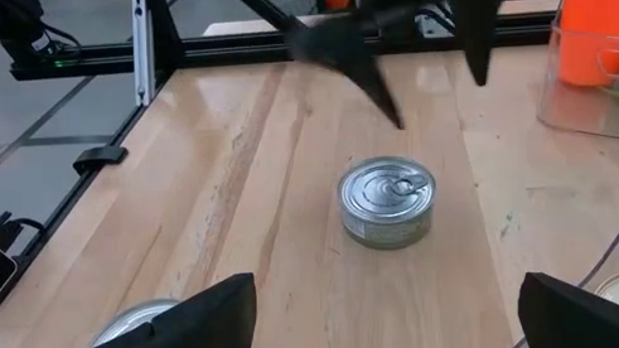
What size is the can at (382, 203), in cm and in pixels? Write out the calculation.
True size ≈ 7.7 cm
Edges: (339, 203), (433, 203)
Size in the image = 433 - 339 = 94 px
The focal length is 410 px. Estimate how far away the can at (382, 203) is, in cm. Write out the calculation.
Depth = focal length * true size / size in the image = 410 * 7.7 / 94 = 33.6 cm
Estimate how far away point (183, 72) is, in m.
0.636
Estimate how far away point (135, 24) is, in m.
0.569
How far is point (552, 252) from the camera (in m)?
0.330
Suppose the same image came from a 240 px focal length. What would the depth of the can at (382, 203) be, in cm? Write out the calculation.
Depth = focal length * true size / size in the image = 240 * 7.7 / 94 = 19.7 cm
